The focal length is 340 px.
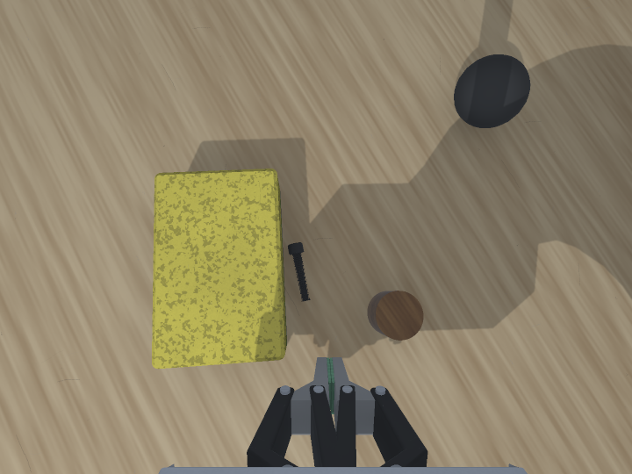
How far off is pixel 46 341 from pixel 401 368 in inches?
8.25

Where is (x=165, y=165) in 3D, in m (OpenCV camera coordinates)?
(-0.097, -0.046, 0.219)

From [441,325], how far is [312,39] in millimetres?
210

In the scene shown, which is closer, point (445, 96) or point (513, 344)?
point (513, 344)

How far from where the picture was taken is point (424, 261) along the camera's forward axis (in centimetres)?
21.8

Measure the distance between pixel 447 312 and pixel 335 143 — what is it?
0.427 feet

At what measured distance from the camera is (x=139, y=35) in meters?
0.233

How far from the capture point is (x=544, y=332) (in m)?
0.215

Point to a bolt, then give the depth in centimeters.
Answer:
[299, 268], 20.6 centimeters

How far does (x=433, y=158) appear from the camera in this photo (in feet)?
0.753

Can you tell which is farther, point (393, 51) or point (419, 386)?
point (393, 51)

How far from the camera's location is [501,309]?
21.5 cm

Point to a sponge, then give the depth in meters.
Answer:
(218, 269), 0.175 meters

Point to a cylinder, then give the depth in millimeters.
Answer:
(395,314), 189 millimeters

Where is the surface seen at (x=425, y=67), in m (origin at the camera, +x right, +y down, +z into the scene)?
(0.077, -0.119, 0.240)

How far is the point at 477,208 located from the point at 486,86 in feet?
0.243

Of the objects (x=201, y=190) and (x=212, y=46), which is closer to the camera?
(x=201, y=190)

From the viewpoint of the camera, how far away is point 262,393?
0.200m

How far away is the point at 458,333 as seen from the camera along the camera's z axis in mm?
212

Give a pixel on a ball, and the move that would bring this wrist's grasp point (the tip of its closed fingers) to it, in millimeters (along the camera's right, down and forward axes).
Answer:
(491, 90), offset (94, -158, 10)

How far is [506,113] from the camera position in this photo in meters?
0.204
